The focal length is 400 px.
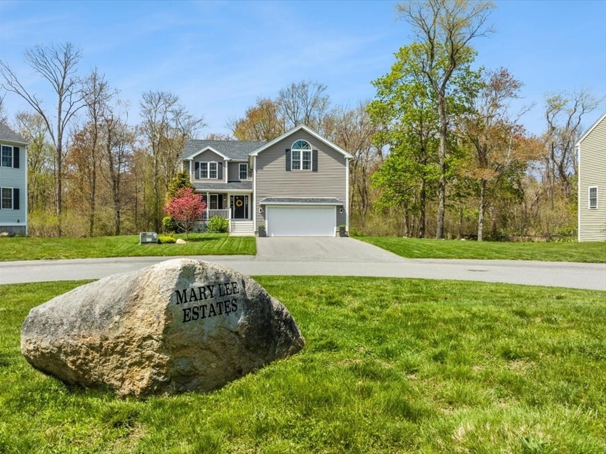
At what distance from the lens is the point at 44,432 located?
9.76ft

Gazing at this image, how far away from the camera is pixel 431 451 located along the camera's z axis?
8.09ft

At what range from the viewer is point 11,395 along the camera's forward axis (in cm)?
354

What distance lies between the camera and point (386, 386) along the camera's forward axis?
3.45 meters

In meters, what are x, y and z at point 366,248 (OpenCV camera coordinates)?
(3.30, 1.11, 20.80)

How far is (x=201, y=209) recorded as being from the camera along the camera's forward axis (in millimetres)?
23730

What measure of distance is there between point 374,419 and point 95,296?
2637 mm

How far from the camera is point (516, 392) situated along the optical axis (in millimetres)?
3327

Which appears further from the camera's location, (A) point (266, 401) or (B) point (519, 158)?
(B) point (519, 158)

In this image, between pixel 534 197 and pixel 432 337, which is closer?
pixel 432 337

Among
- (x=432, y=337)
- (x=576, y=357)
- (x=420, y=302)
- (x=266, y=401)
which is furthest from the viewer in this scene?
(x=420, y=302)

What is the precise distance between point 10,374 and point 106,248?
56.3ft

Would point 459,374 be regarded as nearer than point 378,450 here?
No

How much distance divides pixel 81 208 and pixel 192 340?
35.7 metres

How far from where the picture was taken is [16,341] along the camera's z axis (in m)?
5.20

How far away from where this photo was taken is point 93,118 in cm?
3527

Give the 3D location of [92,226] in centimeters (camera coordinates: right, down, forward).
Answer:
(-1642, -4, 3121)

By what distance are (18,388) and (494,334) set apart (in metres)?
5.07

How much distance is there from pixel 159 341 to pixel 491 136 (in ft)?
107

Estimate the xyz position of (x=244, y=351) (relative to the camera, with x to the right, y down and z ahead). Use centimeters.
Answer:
(-56, 119, 381)

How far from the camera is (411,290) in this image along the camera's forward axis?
26.5ft

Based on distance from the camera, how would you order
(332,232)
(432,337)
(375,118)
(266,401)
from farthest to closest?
1. (375,118)
2. (332,232)
3. (432,337)
4. (266,401)

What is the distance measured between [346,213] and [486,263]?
12988mm
